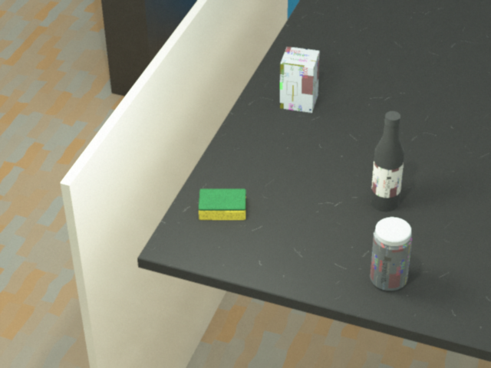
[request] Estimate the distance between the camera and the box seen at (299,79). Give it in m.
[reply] 2.58
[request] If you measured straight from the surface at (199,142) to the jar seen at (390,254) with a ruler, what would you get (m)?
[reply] 0.88
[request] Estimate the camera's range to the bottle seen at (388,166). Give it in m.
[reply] 2.29
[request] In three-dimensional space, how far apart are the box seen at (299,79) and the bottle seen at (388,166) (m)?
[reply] 0.39
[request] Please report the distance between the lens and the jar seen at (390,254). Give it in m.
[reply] 2.13
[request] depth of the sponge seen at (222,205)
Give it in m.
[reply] 2.35
